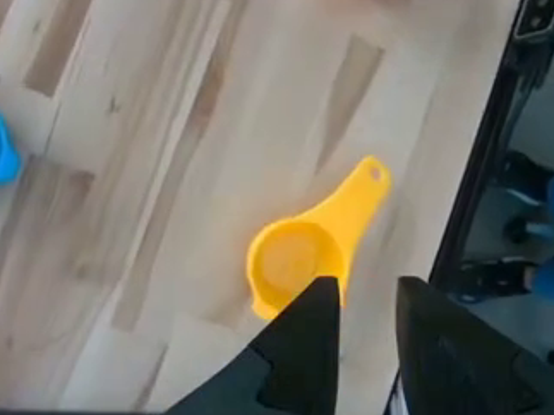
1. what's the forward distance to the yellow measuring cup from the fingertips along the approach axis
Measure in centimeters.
27.1
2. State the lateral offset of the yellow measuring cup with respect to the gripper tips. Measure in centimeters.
left 2.6
